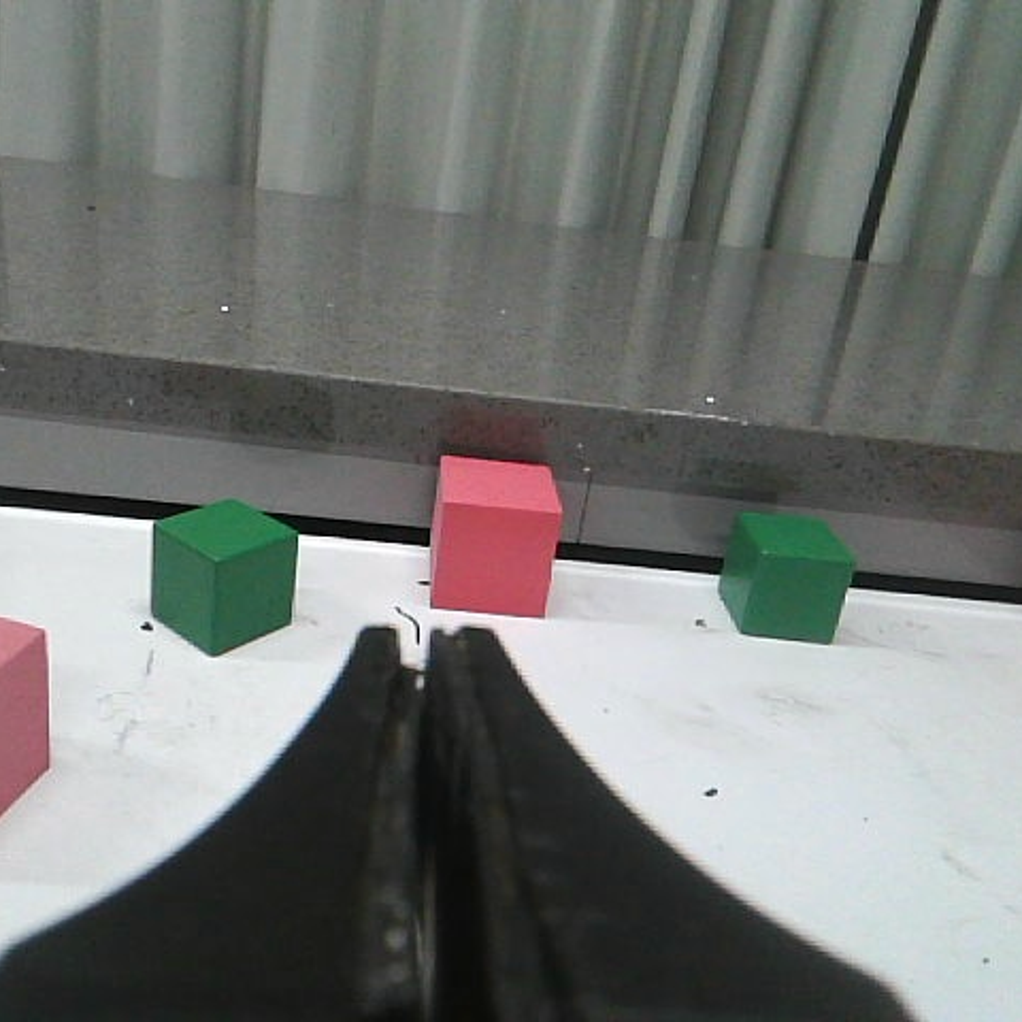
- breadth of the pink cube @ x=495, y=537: 6cm
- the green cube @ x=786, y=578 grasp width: 7cm
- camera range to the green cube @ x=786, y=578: 53cm
